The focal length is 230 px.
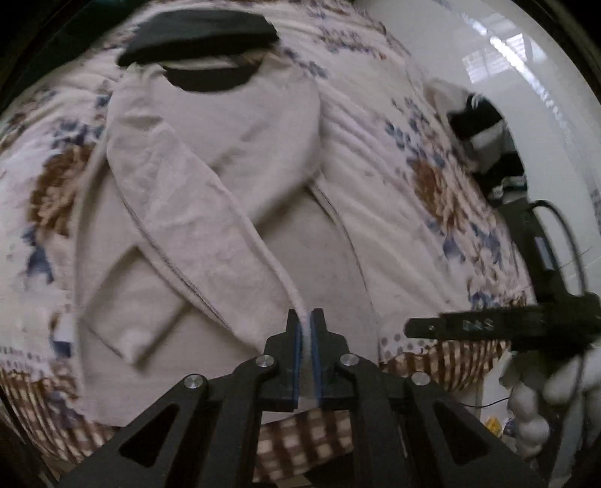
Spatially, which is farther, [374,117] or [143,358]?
[374,117]

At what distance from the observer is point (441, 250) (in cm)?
29.7

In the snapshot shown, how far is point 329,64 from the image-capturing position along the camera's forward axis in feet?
1.10

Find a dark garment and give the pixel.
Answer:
(198, 33)

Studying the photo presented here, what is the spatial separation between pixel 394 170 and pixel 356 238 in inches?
5.37

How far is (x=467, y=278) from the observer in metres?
0.31

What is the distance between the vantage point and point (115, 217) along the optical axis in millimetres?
158

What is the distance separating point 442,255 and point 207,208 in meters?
0.31

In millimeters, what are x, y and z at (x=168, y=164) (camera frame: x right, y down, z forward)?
(-125, -84, 177)

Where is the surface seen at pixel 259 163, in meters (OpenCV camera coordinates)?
(-0.047, -0.095, 0.228)

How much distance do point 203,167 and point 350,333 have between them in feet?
0.69

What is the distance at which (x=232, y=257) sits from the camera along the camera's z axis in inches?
5.99

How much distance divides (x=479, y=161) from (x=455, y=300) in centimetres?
33.9

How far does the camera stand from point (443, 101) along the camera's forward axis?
0.39 metres

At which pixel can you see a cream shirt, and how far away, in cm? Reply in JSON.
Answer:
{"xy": [210, 210], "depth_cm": 16.7}

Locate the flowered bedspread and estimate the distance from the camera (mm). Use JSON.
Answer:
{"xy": [413, 158], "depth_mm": 330}

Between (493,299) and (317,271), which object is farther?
(493,299)

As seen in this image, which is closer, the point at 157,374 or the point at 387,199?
the point at 157,374

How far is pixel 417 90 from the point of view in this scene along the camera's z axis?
41.4 cm

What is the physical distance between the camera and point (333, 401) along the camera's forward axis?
0.07 metres
